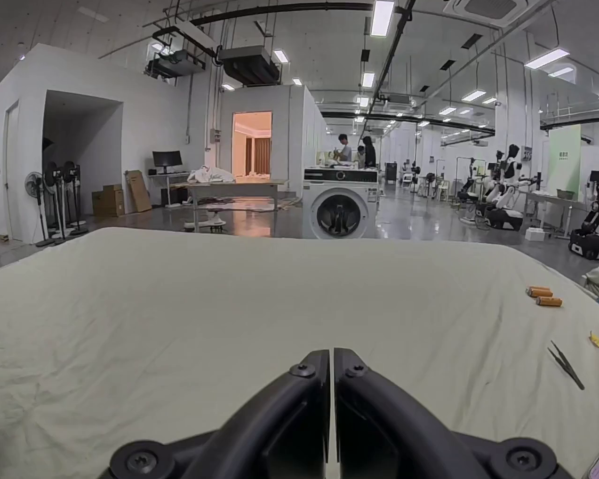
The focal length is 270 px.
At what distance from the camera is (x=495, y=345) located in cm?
35.4

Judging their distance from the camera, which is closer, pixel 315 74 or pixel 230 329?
pixel 230 329

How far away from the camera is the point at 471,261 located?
2.506 feet

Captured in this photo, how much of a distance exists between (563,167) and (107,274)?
6.133 metres

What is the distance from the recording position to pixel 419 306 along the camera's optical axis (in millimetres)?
521

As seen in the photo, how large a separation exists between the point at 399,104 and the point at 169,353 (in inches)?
340.31

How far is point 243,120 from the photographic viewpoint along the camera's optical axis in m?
7.087

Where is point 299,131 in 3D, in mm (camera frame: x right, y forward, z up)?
(-40, 6656, 2806)

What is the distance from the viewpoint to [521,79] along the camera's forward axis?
4407mm

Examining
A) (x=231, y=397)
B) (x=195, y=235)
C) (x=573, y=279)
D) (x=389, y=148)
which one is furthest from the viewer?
(x=389, y=148)

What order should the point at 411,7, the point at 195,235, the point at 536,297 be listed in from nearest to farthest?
the point at 536,297 < the point at 195,235 < the point at 411,7

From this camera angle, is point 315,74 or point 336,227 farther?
point 315,74

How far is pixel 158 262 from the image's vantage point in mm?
782

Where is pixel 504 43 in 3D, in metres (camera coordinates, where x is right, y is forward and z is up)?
(5.154, 4.270, 5.258)

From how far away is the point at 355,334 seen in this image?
0.441 meters

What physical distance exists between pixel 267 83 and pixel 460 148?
5852 millimetres

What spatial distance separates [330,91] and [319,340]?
9.270 meters

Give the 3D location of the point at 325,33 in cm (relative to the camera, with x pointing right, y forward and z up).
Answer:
(58.9, 667.9, 637.4)

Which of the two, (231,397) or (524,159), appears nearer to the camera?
(231,397)

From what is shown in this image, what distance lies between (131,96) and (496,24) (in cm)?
684.0

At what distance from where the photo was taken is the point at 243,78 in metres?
5.837

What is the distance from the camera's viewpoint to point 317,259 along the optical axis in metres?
0.816

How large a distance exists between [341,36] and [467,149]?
5.286 m
